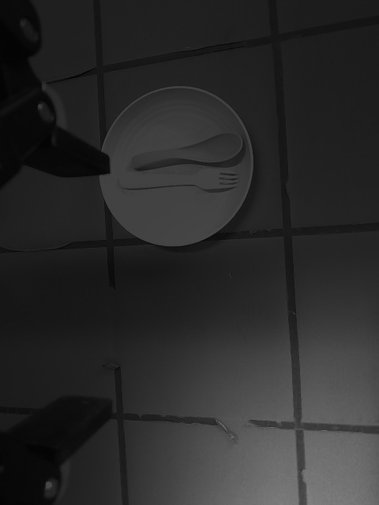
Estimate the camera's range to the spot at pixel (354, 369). 43.9 centimetres
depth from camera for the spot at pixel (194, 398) 48.5 centimetres
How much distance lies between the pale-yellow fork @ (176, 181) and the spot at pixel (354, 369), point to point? 31.8 centimetres
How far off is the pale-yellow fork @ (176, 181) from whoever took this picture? 47.7 centimetres
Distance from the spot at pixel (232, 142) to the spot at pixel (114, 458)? 45.4 centimetres
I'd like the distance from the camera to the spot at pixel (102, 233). 51.3 centimetres
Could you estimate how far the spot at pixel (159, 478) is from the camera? 49.8 centimetres
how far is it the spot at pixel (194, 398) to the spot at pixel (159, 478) 12.4 centimetres
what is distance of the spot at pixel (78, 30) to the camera 51.4 centimetres
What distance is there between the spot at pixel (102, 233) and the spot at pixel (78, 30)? 28.7 centimetres
